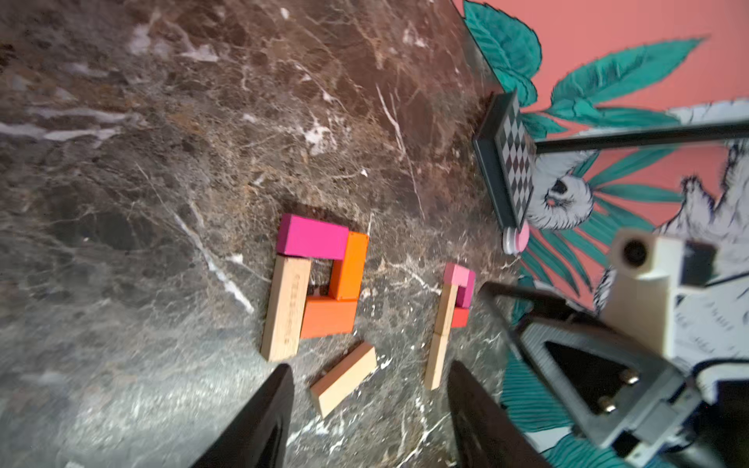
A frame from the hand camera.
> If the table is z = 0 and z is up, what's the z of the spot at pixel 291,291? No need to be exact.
about 15 millimetres
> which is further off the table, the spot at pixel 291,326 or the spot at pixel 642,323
the spot at pixel 642,323
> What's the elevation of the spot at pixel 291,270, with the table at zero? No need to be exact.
about 15 millimetres
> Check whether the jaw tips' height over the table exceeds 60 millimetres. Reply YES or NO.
YES
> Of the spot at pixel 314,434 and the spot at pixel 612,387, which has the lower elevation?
the spot at pixel 314,434
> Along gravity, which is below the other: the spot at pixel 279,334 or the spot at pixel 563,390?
the spot at pixel 279,334
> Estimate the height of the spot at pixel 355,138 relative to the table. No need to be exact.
about 0 millimetres
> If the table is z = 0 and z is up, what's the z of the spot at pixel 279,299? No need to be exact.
about 15 millimetres
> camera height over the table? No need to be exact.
about 196 millimetres
